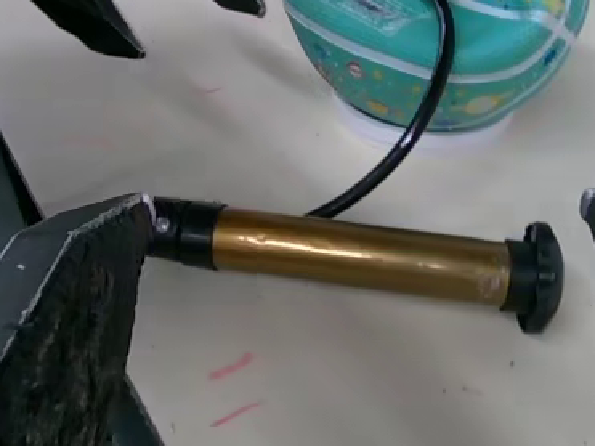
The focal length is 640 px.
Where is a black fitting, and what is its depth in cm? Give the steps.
Location: (538, 265)
Endpoints: (530, 333), (538, 224)
Size in pixels = √((538 − 530)² + (333 − 224)²) = 109 px
Actual size ≈ 4.5 cm
Distance = focal length × actual size / size in pixels = 640 × 4.5 / 109 = 26.4 cm
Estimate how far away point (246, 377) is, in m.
0.253
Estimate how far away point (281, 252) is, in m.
0.276
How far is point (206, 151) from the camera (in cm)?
37.1
